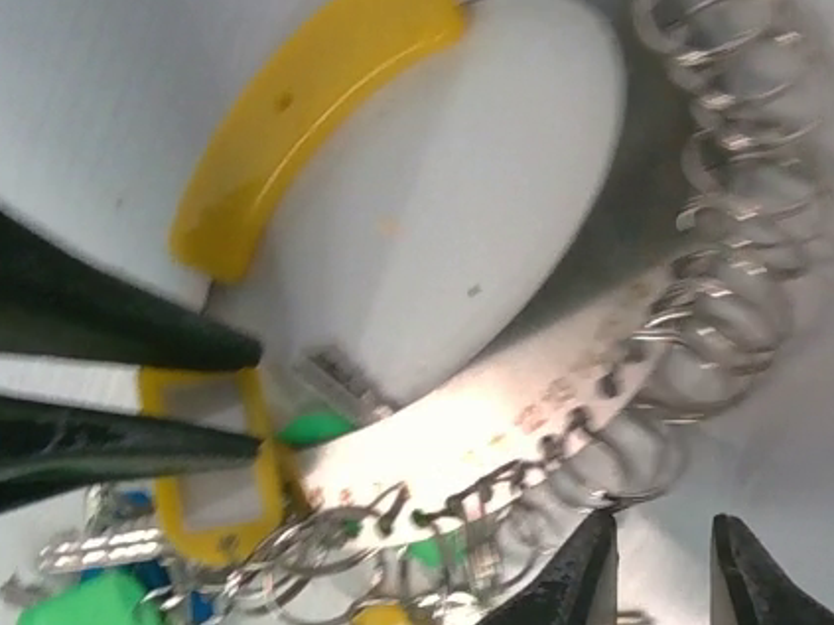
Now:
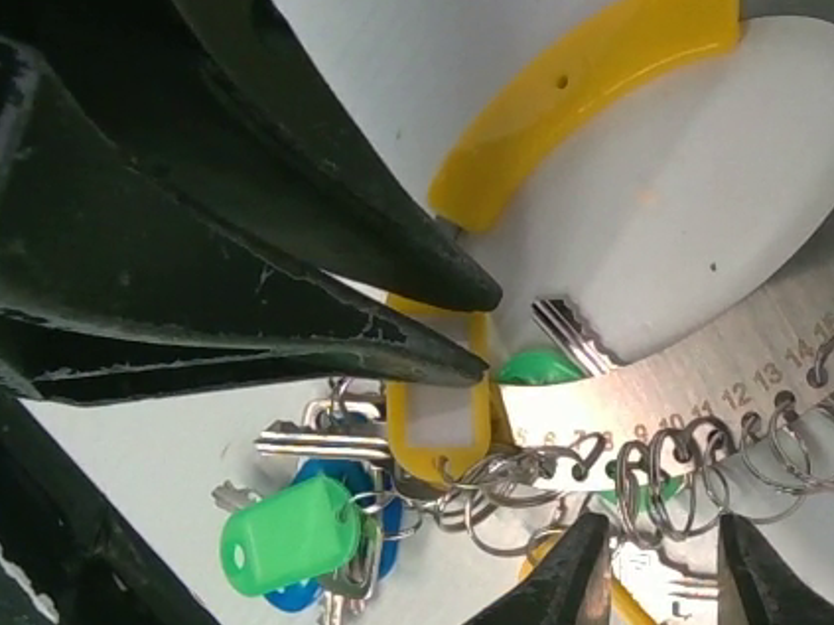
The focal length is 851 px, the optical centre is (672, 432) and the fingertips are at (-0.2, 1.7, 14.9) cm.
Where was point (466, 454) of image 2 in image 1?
[256, 528]
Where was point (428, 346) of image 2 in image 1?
[163, 437]
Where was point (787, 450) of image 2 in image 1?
[588, 471]
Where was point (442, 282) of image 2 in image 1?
[180, 348]
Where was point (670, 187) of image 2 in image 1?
[420, 206]
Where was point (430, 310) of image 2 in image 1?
[187, 377]
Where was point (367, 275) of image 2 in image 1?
[91, 353]
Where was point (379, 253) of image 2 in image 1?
[86, 328]
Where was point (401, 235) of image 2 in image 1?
[93, 308]
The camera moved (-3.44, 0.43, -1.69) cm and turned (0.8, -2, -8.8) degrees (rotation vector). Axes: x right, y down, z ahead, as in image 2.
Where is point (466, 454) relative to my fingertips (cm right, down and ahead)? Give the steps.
In image 1: (256, 528)
Lens distortion: small
Corrected for the turn = (256, 528) rotated by (-0.8, 2, 8.8) degrees = (281, 477)
Shift in x = 281 − 466 = -185 px
Pixels from centre = 281 − 672 = -391 px
Depth = (focal length × move right − pixels from centre × move ahead) ÷ shift = (851 × (-3.44) − (-391) × (-1.69)) ÷ (-185) = (-2927.44 − 660.79) ÷ (-185) = -3588.23 ÷ (-185) = 19.4 cm
Right of the camera = (x − centre x) × depth ÷ focal length = (466 − 672) × 19.4 ÷ 851 = -4.7 cm
Down from the camera = (y − centre y) × depth ÷ focal length = (454 − 432) × 19.4 ÷ 851 = 0.5 cm
Offset = (right, down, depth) − fingertips = (-4.7, 0.5, 19.4) − (-0.2, 1.7, 14.9) = (-4.5, -1.2, 4.5) cm
If I closed now, would that point be between the fingertips? no
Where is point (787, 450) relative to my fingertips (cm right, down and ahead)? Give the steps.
In image 1: (588, 471)
Lens distortion: small
Corrected for the turn = (588, 471) rotated by (-0.8, 2, 8.8) degrees = (612, 472)
Shift in x = 612 − 787 = -175 px
Pixels from centre = 612 − 672 = -60 px
Depth = (focal length × move right − pixels from centre × move ahead) ÷ shift = (851 × (-3.44) − (-60) × (-1.69)) ÷ (-175) = (-2927.44 − 101.4) ÷ (-175) = -3028.84 ÷ (-175) = 17.3 cm
Right of the camera = (x − centre x) × depth ÷ focal length = (787 − 672) × 17.3 ÷ 851 = 2.3 cm
Down from the camera = (y − centre y) × depth ÷ focal length = (450 − 432) × 17.3 ÷ 851 = 0.4 cm
Offset = (right, down, depth) − fingertips = (2.3, 0.4, 17.3) − (-0.2, 1.7, 14.9) = (2.5, -1.3, 2.4) cm
If I closed now, would that point be between the fingertips? no
